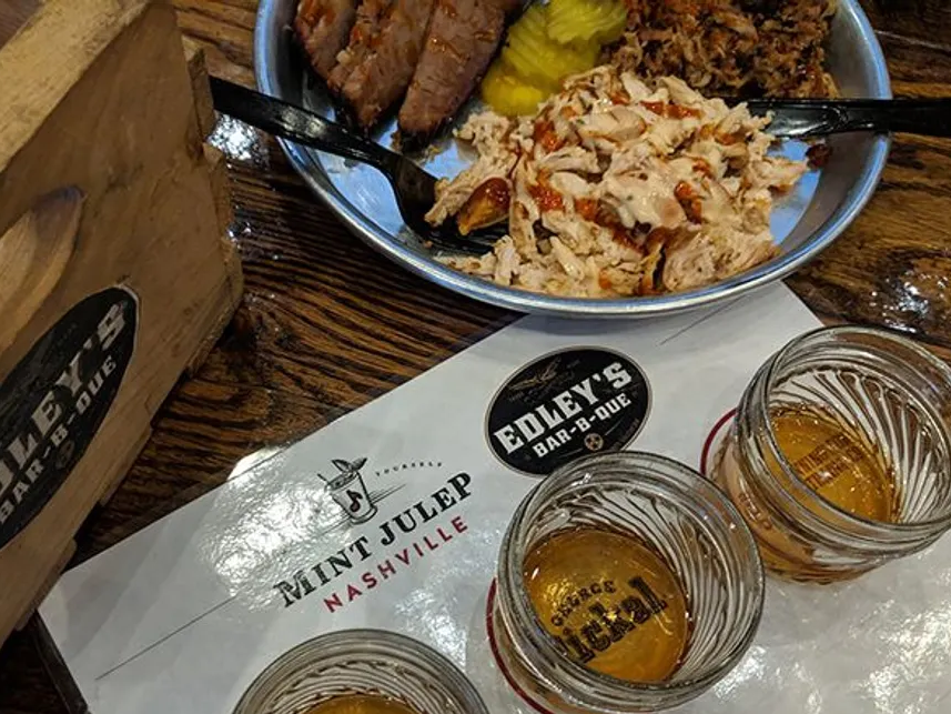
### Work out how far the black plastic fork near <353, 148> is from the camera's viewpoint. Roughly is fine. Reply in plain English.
The distance between the lens and the black plastic fork near <353, 148> is 46 centimetres.

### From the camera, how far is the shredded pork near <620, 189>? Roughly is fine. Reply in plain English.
From where the picture was taken, the shredded pork near <620, 189> is about 45 centimetres away.

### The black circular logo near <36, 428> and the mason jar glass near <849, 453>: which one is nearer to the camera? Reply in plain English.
In this photo, of the black circular logo near <36, 428> and the mason jar glass near <849, 453>, the one closer to the camera is the black circular logo.

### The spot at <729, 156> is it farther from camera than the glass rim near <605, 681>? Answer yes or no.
Yes

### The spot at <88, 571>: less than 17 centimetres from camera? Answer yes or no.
No

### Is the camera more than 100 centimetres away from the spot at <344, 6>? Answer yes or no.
No

